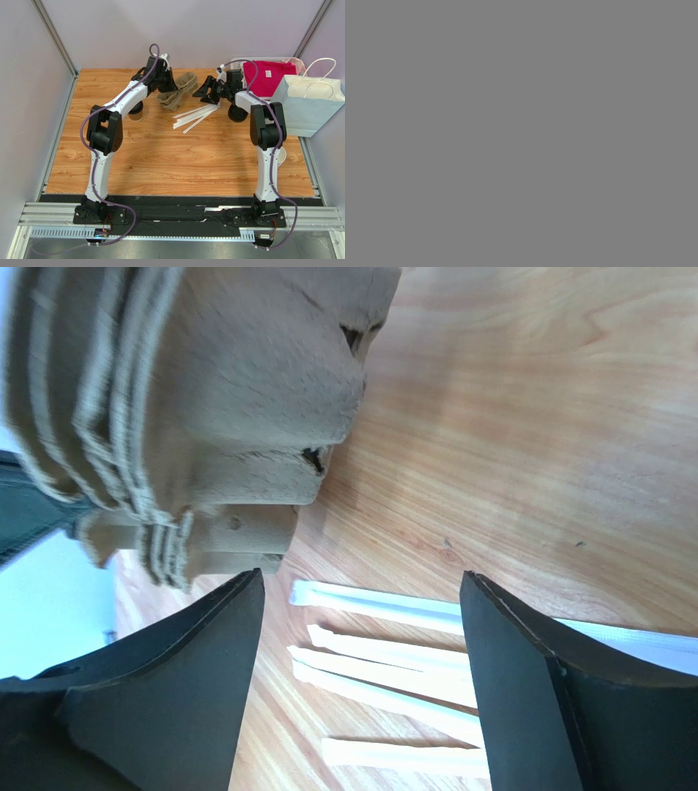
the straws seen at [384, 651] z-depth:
23.0 cm.
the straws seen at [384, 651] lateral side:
Right.
